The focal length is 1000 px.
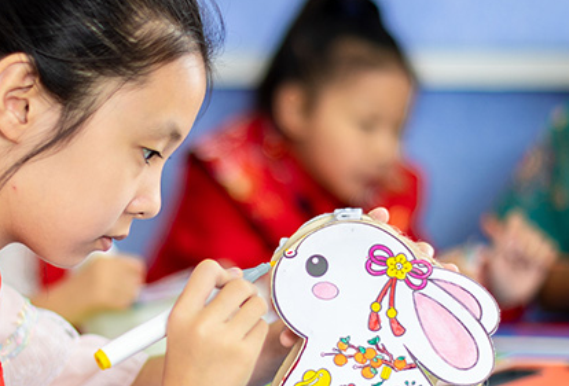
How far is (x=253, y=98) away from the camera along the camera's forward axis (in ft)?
6.35

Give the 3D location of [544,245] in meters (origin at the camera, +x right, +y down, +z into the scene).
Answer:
(0.39, 0.08, 1.51)

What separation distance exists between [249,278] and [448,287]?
149mm

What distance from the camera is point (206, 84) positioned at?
79cm

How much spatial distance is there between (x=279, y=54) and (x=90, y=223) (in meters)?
1.11

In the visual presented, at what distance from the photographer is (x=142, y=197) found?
74cm

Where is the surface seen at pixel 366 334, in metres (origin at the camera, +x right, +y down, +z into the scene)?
(0.06, 0.10, 0.71)

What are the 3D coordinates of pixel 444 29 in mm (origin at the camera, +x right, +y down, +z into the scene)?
(298, -305, 1907)

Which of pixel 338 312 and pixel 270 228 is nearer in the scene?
pixel 338 312

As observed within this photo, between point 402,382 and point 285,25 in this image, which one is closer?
point 402,382

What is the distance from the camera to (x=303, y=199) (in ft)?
5.76

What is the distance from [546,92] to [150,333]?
54.0 inches

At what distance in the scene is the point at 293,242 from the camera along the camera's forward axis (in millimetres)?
728

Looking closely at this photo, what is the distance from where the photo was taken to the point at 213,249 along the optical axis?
171 cm

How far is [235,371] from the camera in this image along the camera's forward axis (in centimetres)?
68

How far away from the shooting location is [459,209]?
6.46 ft

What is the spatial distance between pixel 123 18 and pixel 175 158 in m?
1.27

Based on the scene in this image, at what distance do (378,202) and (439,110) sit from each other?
25 centimetres

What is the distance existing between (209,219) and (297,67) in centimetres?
31

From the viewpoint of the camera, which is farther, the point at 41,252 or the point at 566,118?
the point at 566,118

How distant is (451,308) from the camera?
0.72m
